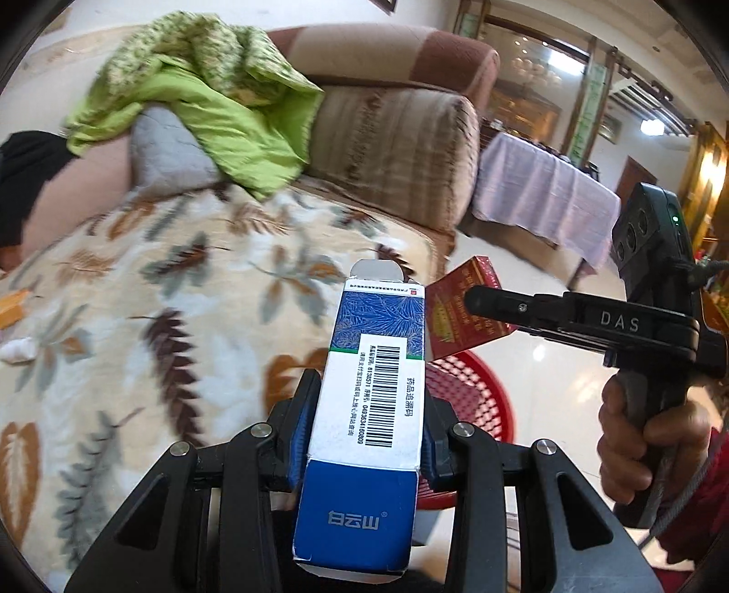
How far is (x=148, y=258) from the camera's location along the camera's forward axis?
334 millimetres

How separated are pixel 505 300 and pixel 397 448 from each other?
10.6 cm

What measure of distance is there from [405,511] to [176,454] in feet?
0.23

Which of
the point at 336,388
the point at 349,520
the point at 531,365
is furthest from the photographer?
the point at 531,365

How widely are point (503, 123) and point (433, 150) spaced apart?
3031 millimetres

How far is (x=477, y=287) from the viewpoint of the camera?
161 mm

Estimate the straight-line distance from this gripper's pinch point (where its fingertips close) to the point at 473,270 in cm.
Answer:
10.2

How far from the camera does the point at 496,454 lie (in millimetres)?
65

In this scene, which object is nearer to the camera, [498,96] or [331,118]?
[331,118]

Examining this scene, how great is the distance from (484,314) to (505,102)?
378.6 centimetres

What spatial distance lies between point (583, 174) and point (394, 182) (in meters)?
1.51

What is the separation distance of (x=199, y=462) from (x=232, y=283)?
308 millimetres

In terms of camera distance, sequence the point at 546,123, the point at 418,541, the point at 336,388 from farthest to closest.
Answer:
the point at 546,123
the point at 418,541
the point at 336,388

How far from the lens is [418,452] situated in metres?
0.08

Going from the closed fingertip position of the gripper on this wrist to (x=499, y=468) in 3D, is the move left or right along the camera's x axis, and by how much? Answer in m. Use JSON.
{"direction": "right", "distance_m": 0.037}

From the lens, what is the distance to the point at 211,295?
1.025 feet

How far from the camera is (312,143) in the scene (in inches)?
26.88

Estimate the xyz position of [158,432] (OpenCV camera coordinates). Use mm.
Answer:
(-176, 110, 175)

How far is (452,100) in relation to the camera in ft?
1.57

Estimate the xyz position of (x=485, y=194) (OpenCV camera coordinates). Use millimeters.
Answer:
(776, -701, 1571)

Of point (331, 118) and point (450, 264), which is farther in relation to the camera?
point (450, 264)

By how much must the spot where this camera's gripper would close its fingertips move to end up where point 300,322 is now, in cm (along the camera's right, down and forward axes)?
(-7.3, -1.4, 18.7)

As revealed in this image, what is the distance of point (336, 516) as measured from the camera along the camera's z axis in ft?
0.21

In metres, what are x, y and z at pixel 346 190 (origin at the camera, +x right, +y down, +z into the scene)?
(-0.041, -0.287, 0.671)

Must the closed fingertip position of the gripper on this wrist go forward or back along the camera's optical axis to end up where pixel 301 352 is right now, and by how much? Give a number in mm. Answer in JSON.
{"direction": "forward", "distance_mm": 159}

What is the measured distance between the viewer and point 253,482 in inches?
2.22
